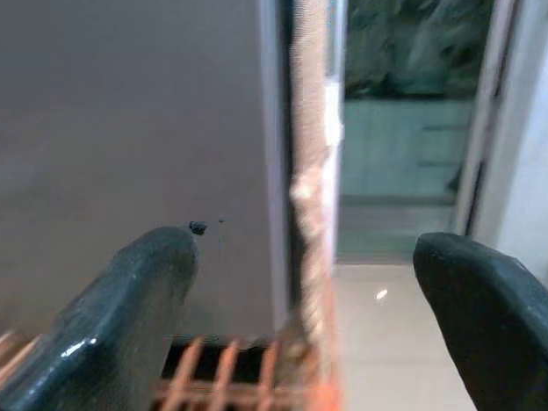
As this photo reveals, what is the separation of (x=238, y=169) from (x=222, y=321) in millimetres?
177

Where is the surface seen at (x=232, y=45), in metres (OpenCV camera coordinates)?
(-0.032, -0.123, 0.275)

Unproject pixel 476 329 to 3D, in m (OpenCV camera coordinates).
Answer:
(0.042, 0.026, 0.074)

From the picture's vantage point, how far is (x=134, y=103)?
29.6 centimetres

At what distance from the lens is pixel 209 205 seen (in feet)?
1.09

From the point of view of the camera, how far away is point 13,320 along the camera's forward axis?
41.0cm

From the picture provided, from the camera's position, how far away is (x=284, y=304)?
0.38m

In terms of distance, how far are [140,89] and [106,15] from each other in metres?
0.06

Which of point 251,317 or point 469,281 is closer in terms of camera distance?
point 469,281

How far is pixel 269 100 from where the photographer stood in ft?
0.96

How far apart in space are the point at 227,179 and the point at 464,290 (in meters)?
0.26

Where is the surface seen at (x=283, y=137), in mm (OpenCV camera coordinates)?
(8, -59, 309)

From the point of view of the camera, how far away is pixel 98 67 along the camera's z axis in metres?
0.29

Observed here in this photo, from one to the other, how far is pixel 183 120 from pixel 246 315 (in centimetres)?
21.3

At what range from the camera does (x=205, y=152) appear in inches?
12.27

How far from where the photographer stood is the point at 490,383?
71 millimetres

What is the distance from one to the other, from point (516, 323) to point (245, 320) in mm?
351

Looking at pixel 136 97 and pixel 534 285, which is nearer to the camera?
pixel 534 285

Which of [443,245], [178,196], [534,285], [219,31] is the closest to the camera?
[534,285]

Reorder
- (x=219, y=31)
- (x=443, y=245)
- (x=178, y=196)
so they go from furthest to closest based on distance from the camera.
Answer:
(x=178, y=196), (x=219, y=31), (x=443, y=245)

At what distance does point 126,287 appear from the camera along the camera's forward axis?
0.07 m

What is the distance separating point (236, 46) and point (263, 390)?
33.1 cm

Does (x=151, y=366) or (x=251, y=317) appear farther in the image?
(x=251, y=317)
